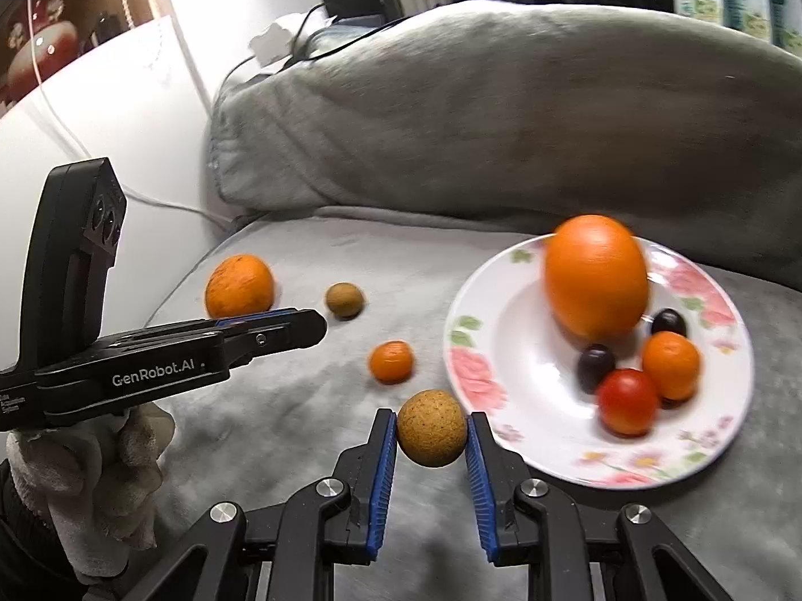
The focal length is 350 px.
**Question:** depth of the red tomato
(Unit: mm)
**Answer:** About 141 mm.

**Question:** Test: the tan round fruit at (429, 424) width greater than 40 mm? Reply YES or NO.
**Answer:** NO.

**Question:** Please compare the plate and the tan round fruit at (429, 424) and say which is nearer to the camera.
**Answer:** The tan round fruit.

